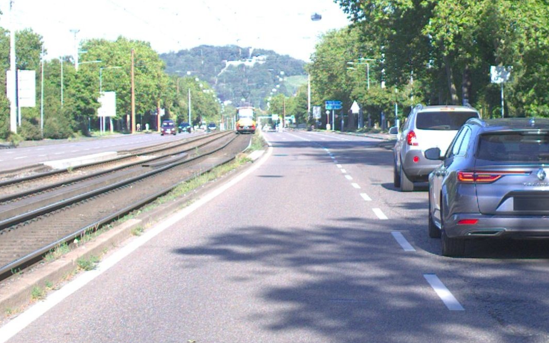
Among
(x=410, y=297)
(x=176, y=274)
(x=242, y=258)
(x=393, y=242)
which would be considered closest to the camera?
(x=410, y=297)

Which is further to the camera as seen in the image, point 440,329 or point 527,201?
point 527,201

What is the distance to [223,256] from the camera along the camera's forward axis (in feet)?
60.9

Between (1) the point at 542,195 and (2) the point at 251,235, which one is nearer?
(1) the point at 542,195

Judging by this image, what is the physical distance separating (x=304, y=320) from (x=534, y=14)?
6456 cm

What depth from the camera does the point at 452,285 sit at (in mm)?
15476

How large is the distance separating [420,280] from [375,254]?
302cm

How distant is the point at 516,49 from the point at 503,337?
64364mm

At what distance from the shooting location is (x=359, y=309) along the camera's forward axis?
13.7 metres

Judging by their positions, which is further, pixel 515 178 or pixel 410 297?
pixel 515 178

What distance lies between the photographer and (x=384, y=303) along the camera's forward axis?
1405 centimetres

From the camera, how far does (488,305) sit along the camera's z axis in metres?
13.9

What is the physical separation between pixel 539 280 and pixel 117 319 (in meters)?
4.64

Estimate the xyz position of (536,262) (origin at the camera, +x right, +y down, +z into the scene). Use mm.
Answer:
(2641, 917, 17884)

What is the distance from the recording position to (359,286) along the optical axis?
1543 cm

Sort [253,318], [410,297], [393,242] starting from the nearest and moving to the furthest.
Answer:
[253,318] → [410,297] → [393,242]

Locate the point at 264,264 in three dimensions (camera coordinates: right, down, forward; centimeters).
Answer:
(-10, 91, 1754)

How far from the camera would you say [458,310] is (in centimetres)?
1355

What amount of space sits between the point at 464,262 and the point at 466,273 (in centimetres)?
95

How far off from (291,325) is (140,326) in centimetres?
107

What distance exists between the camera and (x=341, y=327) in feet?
41.5

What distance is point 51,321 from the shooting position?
12.9 metres

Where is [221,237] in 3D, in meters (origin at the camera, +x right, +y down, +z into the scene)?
(-0.63, 0.78, 21.12)
